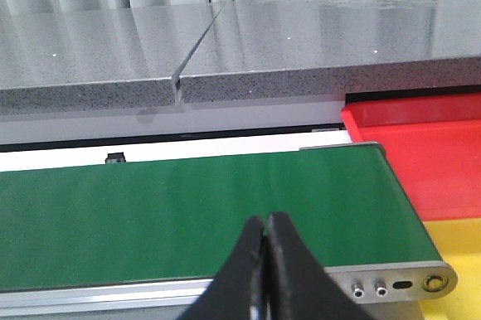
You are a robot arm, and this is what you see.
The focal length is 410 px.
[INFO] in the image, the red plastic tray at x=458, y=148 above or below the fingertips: above
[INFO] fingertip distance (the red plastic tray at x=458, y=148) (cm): 44.2
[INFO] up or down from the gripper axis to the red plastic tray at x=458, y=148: down
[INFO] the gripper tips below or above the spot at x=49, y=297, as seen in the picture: above
